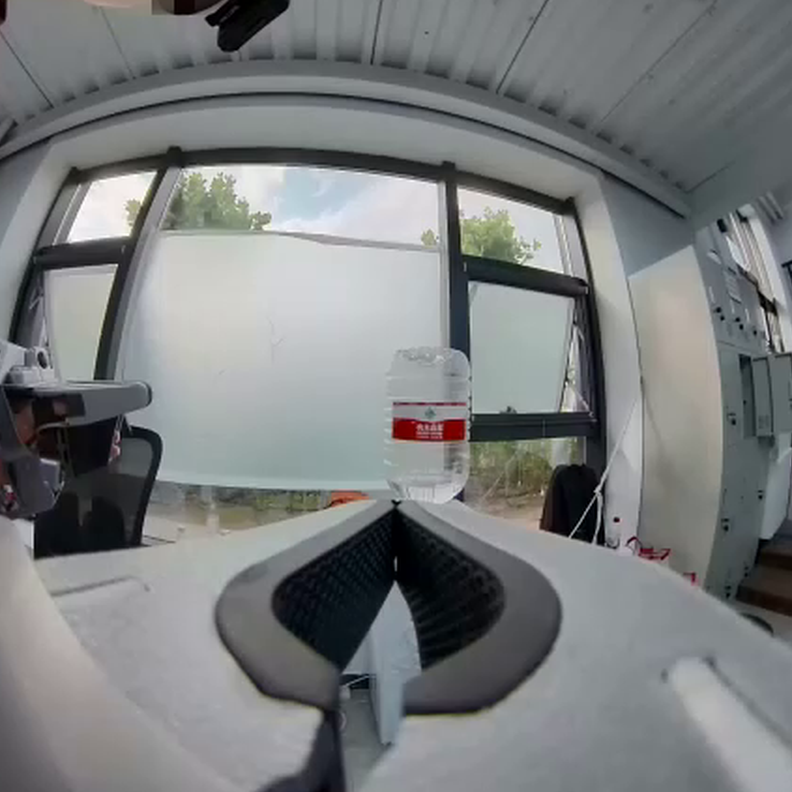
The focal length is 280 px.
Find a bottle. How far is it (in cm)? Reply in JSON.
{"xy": [429, 381], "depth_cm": 71.8}
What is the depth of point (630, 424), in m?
1.223
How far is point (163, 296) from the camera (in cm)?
114.7
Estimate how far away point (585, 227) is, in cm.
154.4
